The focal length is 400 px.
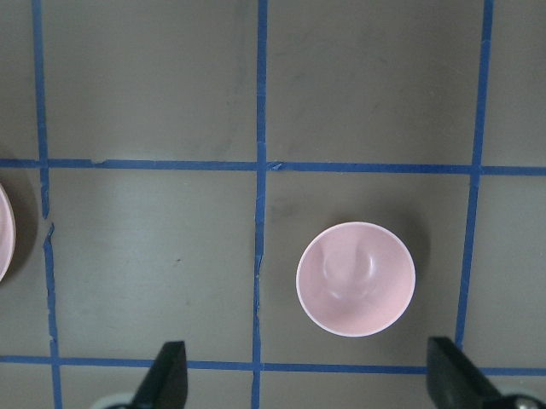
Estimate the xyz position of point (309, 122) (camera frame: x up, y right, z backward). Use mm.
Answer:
(90, 38, -424)

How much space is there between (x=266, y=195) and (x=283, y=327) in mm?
156

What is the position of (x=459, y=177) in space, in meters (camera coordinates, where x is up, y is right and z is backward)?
(0.031, 0.202, -0.431)

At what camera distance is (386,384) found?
46.9 cm

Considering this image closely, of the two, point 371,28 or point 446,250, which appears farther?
point 446,250

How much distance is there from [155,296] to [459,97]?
40.0 centimetres

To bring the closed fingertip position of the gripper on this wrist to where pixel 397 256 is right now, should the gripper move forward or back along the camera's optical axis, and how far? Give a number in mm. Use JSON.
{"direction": "forward", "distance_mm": 248}

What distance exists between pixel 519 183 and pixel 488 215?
0.047 m

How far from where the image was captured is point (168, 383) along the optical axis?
0.398 ft

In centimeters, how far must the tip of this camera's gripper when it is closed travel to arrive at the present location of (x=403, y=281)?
27.4

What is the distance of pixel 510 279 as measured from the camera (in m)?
0.447

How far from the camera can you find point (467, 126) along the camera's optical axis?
42.2 cm

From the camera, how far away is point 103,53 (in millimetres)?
418

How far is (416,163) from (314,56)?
6.22 inches

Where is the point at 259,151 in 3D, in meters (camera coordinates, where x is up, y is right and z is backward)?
(0.060, -0.016, -0.430)

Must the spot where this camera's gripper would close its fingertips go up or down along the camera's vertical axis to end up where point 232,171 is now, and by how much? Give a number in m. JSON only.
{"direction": "up", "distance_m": 0.095}

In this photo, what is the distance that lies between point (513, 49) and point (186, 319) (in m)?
0.460

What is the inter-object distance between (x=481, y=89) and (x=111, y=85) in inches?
15.45

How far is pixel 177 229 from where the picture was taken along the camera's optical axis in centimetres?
44.4

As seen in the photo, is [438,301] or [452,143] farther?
[438,301]

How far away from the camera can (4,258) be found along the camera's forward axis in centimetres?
42.8

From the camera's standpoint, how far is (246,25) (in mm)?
411

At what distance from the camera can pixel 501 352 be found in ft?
1.509

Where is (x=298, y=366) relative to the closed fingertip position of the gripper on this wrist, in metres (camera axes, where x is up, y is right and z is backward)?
(-0.133, 0.016, -0.307)

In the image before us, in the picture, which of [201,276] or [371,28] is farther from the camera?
[201,276]
